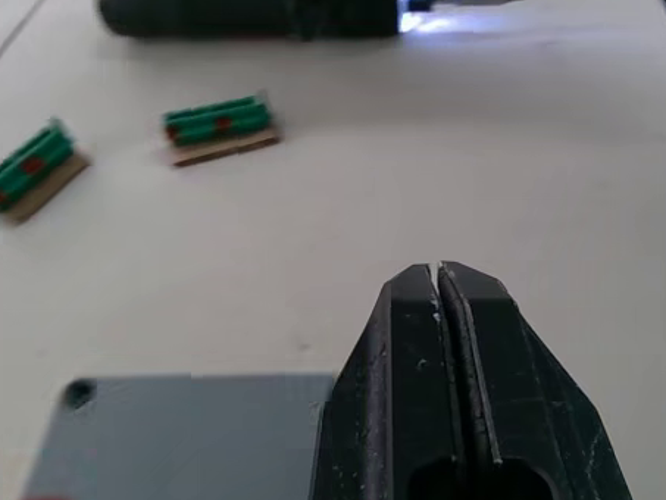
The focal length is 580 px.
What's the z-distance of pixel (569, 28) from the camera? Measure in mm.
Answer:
313 millimeters, roughly.
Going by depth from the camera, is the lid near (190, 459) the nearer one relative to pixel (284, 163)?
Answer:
yes
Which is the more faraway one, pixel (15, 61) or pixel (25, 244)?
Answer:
Probably pixel (15, 61).
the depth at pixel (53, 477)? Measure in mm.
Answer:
127 millimeters, roughly.
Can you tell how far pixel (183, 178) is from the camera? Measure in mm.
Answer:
It's 264 millimeters away.
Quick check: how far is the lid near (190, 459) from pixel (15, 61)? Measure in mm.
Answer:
About 305 millimeters.
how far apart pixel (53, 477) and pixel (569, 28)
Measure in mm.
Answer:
318 millimeters or so.
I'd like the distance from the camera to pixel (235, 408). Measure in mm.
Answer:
I'd estimate 130 millimeters.
